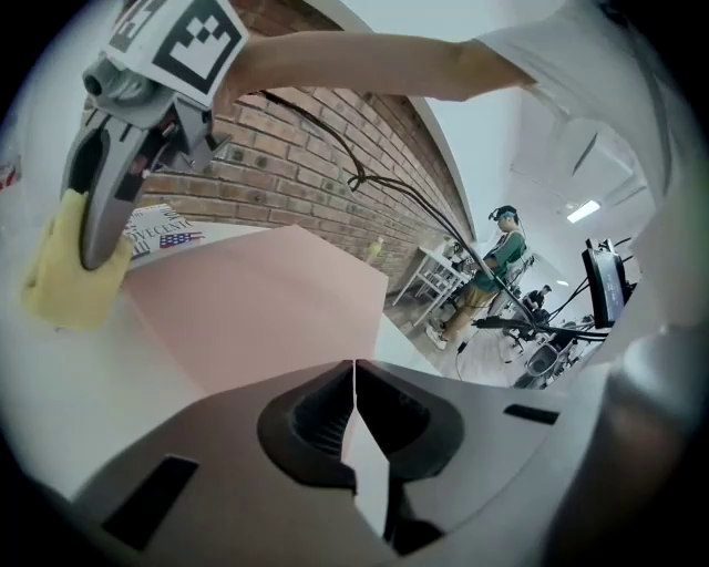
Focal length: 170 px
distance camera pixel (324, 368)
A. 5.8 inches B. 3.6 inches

B

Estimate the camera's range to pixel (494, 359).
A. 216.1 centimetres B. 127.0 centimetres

A

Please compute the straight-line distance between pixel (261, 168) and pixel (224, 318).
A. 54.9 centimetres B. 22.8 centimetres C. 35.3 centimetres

A

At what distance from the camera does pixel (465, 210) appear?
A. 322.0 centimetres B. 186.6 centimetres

B

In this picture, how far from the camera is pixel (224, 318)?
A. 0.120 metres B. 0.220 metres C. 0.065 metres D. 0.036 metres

A

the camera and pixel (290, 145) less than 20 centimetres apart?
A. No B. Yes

A

